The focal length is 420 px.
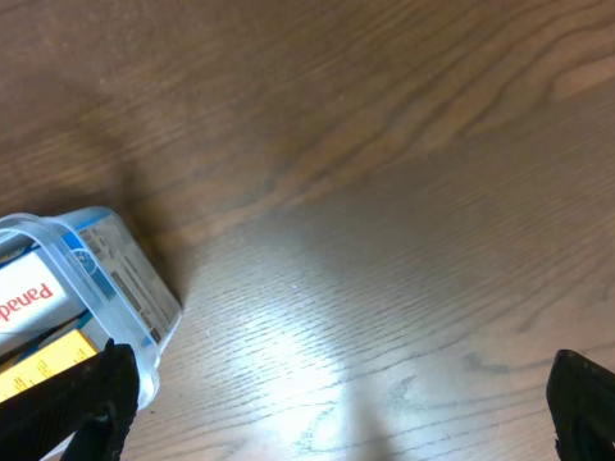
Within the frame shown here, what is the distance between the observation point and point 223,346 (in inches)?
14.04

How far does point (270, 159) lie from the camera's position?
1.042ft

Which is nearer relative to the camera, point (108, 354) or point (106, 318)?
point (108, 354)

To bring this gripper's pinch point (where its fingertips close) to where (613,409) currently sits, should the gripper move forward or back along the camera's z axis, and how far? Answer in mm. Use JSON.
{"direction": "back", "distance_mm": 25}

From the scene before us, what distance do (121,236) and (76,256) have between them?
54 mm

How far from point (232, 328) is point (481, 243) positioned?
21.7 cm

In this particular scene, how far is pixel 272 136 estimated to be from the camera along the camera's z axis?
12.34 inches

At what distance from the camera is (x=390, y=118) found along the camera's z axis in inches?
12.12

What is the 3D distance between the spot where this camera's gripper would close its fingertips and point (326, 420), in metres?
0.310

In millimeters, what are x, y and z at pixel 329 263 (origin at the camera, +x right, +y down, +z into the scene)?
(19, 26, 337)

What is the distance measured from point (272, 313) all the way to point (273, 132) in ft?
0.478

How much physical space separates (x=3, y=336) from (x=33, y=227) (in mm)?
99

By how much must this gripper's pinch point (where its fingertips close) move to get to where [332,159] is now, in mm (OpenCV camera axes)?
(12, -89, 222)

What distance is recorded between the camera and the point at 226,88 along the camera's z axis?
0.306 meters

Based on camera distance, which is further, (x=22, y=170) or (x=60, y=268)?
(x=22, y=170)

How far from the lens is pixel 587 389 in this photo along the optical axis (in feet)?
0.251

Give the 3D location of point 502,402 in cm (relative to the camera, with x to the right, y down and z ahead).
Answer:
(17.9, 15.8, 36.6)

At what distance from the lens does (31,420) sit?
6.8cm

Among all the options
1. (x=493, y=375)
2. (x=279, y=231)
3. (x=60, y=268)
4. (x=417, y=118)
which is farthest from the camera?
(x=493, y=375)

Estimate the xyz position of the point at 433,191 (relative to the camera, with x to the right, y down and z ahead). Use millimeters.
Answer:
(100, -31, 321)

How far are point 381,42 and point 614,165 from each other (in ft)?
0.694

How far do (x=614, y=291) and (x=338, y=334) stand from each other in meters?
0.243

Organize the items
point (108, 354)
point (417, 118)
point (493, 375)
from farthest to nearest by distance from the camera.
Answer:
point (493, 375), point (417, 118), point (108, 354)

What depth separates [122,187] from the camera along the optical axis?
32.5 centimetres

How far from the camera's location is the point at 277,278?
1.118 feet

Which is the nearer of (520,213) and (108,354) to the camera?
(108,354)

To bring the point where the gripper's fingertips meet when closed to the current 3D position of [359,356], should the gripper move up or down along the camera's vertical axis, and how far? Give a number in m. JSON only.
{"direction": "down", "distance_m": 0.075}
